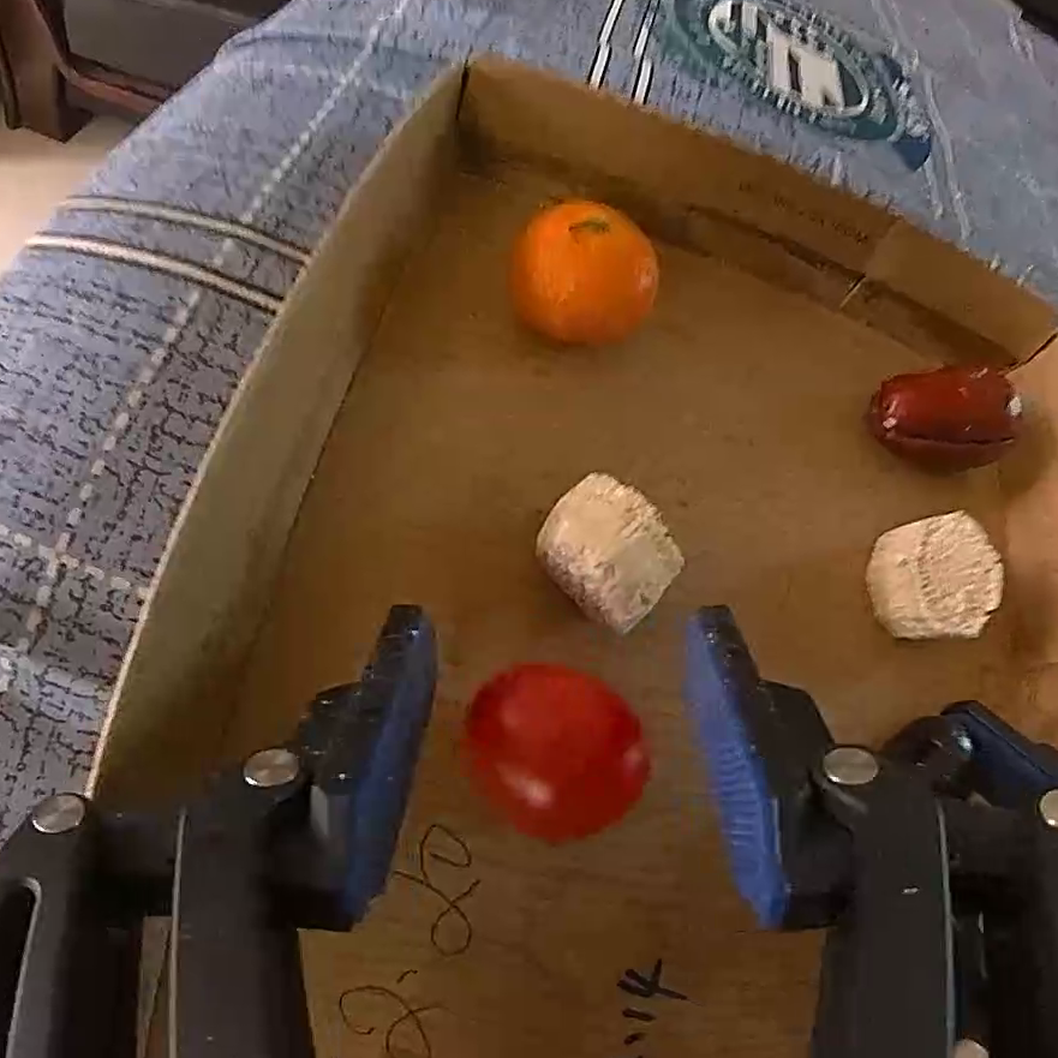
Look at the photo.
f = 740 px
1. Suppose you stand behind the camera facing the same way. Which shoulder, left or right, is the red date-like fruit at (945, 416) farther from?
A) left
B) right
A
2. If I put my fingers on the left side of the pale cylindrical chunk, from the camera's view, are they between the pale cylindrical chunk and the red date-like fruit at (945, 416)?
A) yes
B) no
B
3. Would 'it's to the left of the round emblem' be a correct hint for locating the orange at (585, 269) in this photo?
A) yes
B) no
A
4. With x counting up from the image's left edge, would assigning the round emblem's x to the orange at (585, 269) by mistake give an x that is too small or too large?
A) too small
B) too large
B
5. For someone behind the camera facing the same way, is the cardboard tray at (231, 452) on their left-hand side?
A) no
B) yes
B
